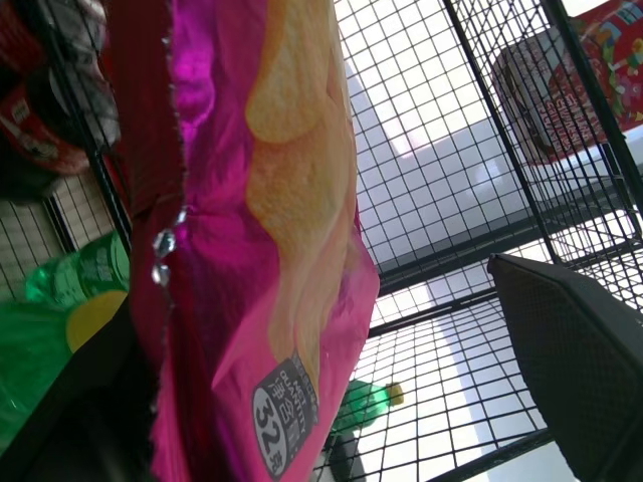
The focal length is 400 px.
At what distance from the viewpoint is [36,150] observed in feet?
0.804

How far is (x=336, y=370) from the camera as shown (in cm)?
11.0

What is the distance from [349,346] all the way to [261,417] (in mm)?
65

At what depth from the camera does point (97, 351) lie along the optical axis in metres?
0.067

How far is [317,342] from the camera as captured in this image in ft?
0.319

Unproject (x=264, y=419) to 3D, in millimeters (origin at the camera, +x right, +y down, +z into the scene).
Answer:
(-9, 28, 61)

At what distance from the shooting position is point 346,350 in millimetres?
120

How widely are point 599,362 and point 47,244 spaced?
0.371m

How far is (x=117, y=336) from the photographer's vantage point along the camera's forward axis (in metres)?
0.069

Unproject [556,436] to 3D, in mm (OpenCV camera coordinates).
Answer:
(46, 38, 76)

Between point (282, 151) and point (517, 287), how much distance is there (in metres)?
0.061

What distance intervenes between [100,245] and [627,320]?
26.5 cm

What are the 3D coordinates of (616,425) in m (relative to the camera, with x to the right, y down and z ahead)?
(0.046, 0.029, 0.061)

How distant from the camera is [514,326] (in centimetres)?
9.2

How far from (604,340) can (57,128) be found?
0.283m

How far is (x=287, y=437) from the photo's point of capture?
0.066 metres

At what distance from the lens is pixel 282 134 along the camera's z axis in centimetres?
6.8

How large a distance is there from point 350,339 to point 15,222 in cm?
30.7
